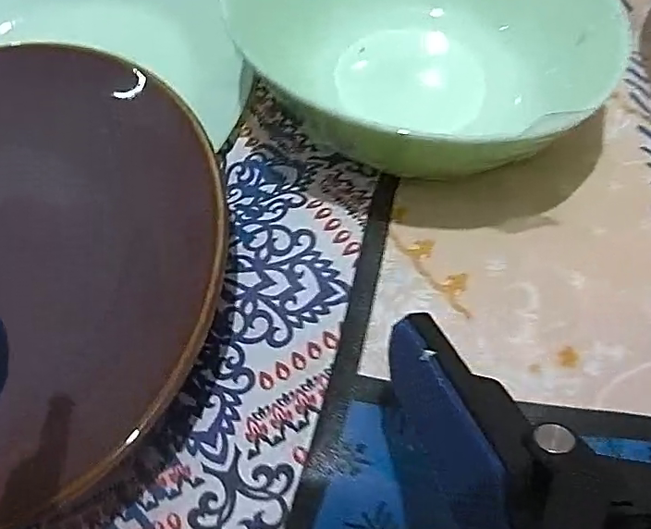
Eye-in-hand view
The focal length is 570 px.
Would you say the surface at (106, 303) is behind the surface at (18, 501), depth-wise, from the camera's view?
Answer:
Yes
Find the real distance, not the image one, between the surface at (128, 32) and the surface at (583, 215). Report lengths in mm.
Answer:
217mm
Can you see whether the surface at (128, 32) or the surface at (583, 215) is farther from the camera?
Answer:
The surface at (128, 32)
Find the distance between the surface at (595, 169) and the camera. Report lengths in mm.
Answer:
187mm
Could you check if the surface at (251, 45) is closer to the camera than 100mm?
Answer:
No
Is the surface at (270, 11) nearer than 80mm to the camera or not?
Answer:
No
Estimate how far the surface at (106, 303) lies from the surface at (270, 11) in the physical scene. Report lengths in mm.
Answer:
117mm
